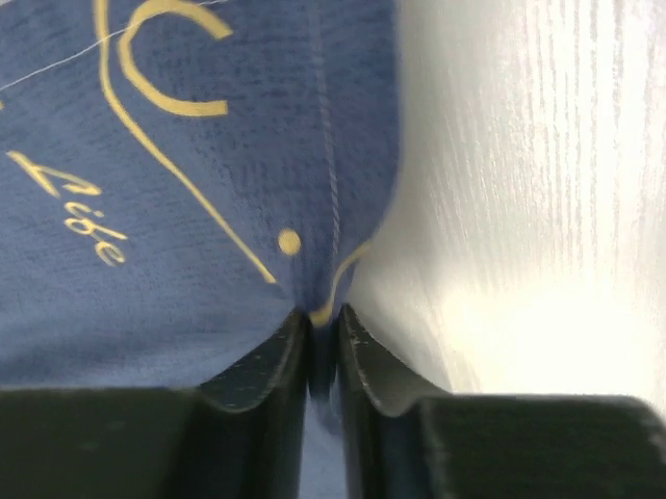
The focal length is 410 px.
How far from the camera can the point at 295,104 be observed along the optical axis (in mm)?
112

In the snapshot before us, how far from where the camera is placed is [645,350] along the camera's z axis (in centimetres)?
14.0

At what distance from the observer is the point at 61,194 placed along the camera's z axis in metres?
0.15

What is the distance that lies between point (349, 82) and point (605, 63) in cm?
6.1

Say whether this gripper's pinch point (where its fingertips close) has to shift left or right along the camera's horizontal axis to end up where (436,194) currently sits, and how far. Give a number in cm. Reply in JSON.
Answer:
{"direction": "right", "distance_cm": 3.6}

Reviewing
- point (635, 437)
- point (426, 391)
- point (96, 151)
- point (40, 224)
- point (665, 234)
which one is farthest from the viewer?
point (40, 224)

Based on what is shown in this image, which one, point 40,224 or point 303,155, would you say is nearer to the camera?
point 303,155

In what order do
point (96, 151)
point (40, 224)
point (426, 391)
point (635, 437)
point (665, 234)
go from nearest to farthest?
point (635, 437) < point (426, 391) < point (665, 234) < point (96, 151) < point (40, 224)

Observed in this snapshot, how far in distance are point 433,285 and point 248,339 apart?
83 millimetres

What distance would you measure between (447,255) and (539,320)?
42 mm

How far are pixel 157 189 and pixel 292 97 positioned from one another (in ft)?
0.20

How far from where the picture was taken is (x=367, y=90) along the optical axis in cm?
10.7

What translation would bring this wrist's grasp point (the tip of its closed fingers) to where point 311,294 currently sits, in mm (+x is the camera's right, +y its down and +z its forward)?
(-4, -6, -9)

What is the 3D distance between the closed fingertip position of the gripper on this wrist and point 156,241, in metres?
0.07

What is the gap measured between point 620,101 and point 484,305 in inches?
2.99

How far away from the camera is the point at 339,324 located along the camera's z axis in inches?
5.20

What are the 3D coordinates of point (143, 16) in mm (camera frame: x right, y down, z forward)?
(-52, -65, 110)

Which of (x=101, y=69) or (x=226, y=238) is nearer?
(x=101, y=69)

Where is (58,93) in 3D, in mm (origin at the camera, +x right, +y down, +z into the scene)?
(-87, -51, 128)

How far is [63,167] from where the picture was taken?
0.15 metres

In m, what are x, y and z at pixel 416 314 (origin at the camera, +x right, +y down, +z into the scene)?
(0.033, 0.024, 0.160)

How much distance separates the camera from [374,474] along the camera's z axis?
0.06 meters

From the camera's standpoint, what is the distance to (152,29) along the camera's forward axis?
10.8 cm

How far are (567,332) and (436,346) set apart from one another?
0.159ft

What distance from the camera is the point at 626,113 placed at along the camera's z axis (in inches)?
3.90

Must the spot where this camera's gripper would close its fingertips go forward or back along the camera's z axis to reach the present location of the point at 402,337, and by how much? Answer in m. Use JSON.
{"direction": "forward", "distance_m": 0.021}

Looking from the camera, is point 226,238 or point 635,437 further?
point 226,238
